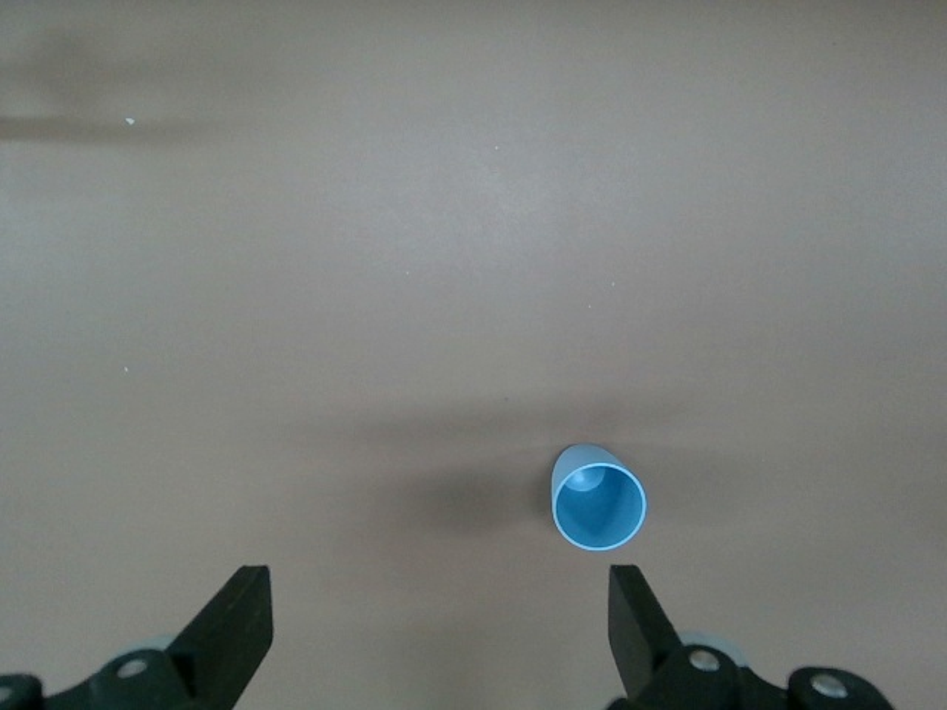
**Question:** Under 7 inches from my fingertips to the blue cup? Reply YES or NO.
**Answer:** NO

